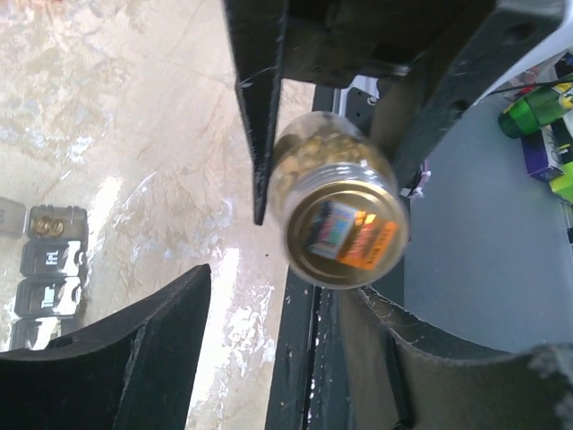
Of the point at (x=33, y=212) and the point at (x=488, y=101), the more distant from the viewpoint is the point at (x=488, y=101).
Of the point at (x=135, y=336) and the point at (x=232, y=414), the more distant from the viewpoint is the point at (x=232, y=414).
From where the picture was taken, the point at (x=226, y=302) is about 13 inches away.
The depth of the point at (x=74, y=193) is 12 inches.
